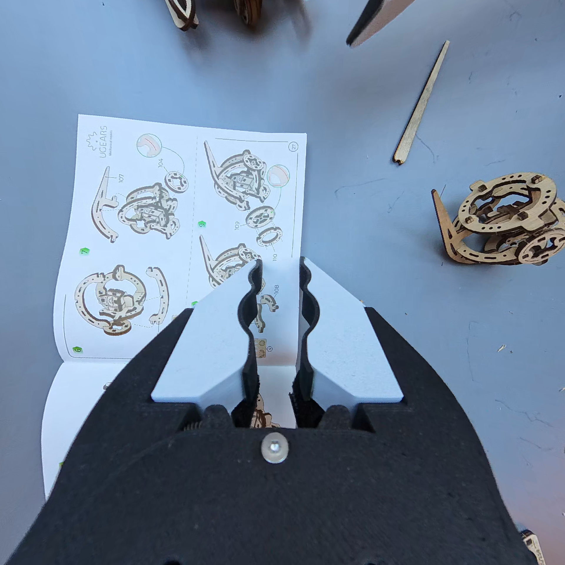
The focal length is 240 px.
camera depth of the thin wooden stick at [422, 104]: 166 mm
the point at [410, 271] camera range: 168 mm
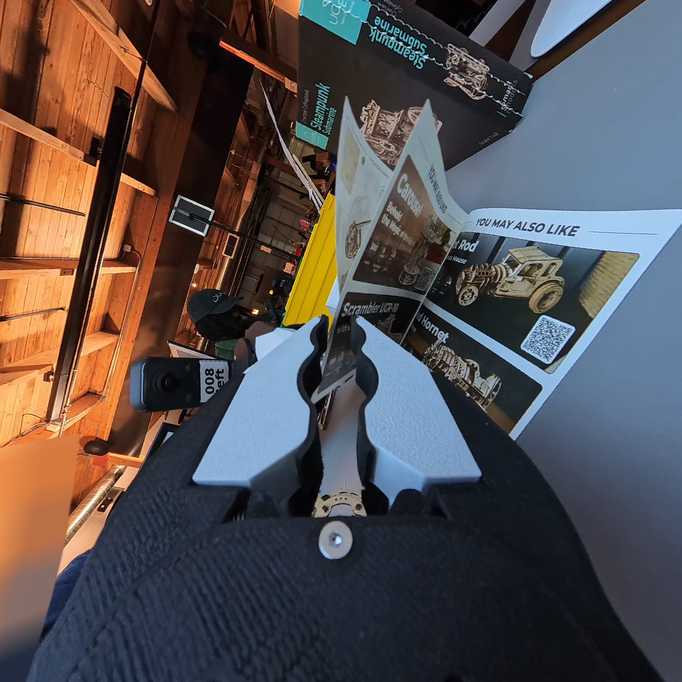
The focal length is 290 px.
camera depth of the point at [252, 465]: 67 mm
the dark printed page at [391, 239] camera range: 155 mm
